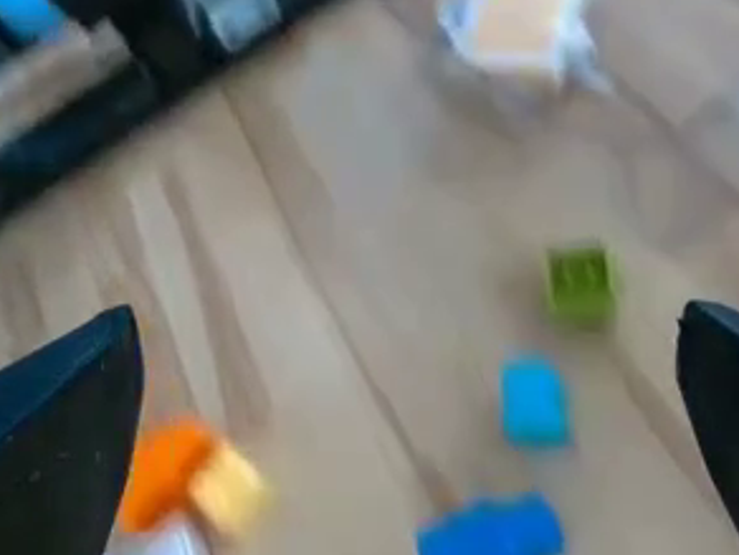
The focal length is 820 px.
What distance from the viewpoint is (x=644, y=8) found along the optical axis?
0.50 m

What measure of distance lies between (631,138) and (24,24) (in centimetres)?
152.1

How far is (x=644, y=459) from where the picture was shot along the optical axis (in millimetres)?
380

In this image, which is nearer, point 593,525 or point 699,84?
point 593,525

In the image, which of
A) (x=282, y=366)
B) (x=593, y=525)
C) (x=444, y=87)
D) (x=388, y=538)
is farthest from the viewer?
(x=444, y=87)

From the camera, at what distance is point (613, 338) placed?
410 mm

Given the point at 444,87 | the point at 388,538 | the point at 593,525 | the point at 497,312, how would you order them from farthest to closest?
the point at 444,87, the point at 497,312, the point at 388,538, the point at 593,525

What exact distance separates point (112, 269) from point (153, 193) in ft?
0.21

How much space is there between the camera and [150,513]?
1.439 ft

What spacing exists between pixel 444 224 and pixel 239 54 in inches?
9.48

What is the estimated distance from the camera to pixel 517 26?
0.47m

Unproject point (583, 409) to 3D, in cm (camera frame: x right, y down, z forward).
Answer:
(10.2, 6.2, 40.1)

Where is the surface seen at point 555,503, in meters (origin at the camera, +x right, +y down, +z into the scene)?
(0.085, 0.102, 0.386)

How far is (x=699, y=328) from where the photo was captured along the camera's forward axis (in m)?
0.10

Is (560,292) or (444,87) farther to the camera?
(444,87)

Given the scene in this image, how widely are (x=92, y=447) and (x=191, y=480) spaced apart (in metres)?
0.37

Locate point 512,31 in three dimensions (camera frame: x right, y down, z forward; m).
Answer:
(0.083, -0.143, 0.469)

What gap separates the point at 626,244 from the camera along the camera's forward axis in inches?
16.93

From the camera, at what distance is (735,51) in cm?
45.7

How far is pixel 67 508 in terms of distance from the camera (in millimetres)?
84

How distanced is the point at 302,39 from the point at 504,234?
0.25 m

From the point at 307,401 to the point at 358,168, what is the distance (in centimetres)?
15.5

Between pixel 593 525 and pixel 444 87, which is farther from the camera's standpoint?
pixel 444 87
